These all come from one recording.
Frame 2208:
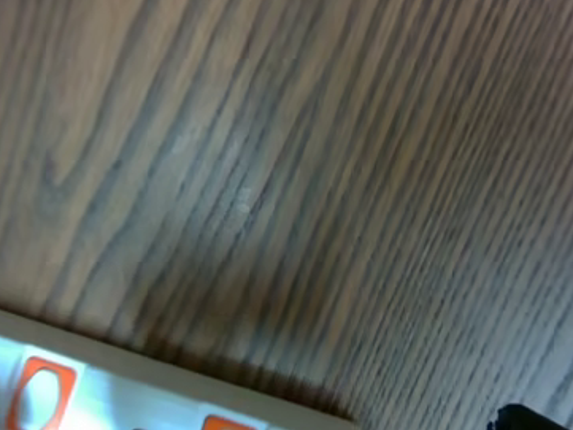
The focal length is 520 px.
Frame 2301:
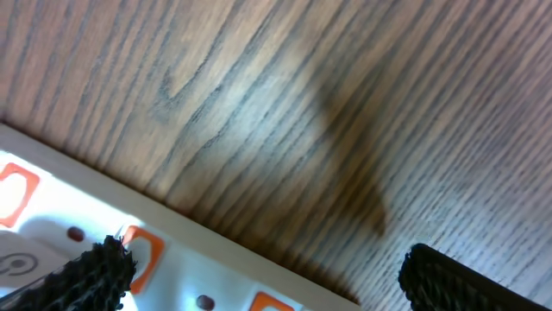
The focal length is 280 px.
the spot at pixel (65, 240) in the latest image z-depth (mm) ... 102
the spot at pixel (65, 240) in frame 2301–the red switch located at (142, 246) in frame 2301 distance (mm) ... 28
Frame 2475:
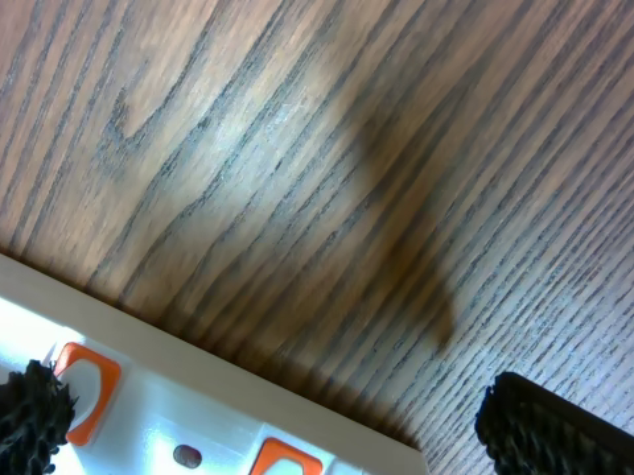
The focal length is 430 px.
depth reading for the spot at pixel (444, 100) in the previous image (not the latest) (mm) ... 101
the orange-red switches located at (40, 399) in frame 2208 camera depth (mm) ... 137
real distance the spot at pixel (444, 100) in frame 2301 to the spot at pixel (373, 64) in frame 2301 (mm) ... 29
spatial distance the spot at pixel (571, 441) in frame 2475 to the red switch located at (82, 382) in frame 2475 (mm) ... 102
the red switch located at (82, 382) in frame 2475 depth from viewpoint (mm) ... 100
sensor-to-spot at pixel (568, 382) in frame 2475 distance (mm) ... 117
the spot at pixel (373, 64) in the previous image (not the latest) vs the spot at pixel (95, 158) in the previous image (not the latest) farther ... spot at pixel (95, 158) in the previous image (not the latest)
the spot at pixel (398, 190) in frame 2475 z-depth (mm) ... 107
